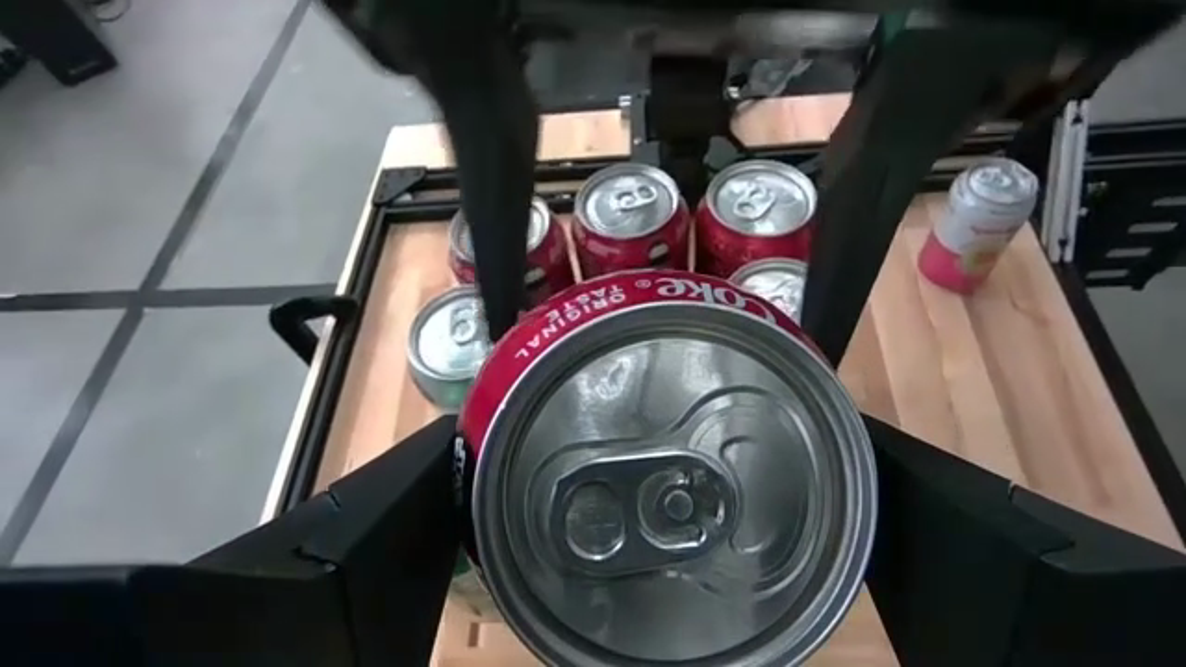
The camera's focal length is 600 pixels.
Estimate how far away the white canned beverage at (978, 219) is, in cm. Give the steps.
Real size: about 12.9 cm
Edge pixels: (935, 283), (1017, 162)
Size in the image = sqrt((1017 - 935)^2 + (283 - 162)^2) = 146 px
Distance = focal length * real size / size in the image = 600 * 12.9 / 146 = 53.0 cm
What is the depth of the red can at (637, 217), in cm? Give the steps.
Real size: about 5.9 cm
Edge pixels: (576, 224), (688, 212)
Size in the image = sqrt((688 - 576)^2 + (224 - 212)^2) = 113 px
Distance = focal length * real size / size in the image = 600 * 5.9 / 113 = 31.3 cm
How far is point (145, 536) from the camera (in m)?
1.469
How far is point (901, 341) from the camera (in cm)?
58.0
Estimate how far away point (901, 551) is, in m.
0.083
